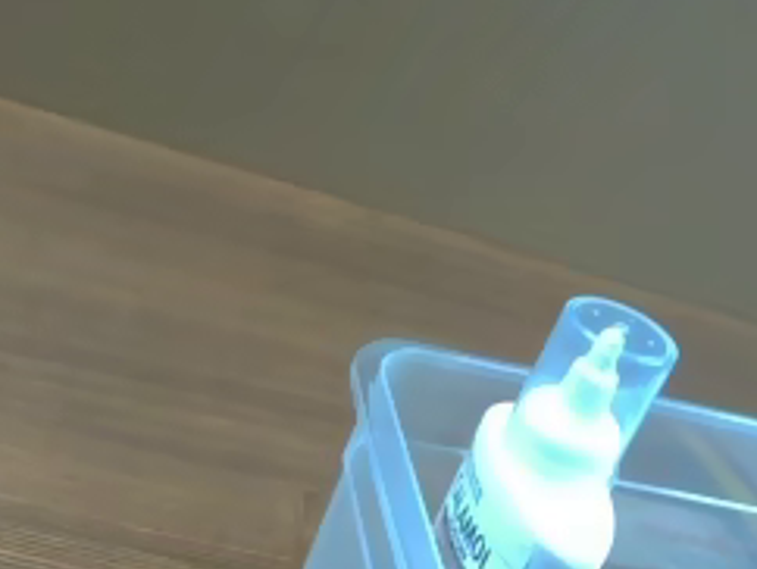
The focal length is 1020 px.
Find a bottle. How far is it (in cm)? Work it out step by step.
Location: (530, 511)
Edges: (474, 449), (612, 516)
Size in pixels = sqrt((612 - 474)^2 + (516 - 449)^2) = 153 px
Real size ≈ 3.7 cm
Depth = focal length * real size / size in pixels = 1020 * 3.7 / 153 = 24.7 cm
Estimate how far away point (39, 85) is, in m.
0.60
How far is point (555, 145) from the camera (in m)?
0.62
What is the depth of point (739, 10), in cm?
58.0
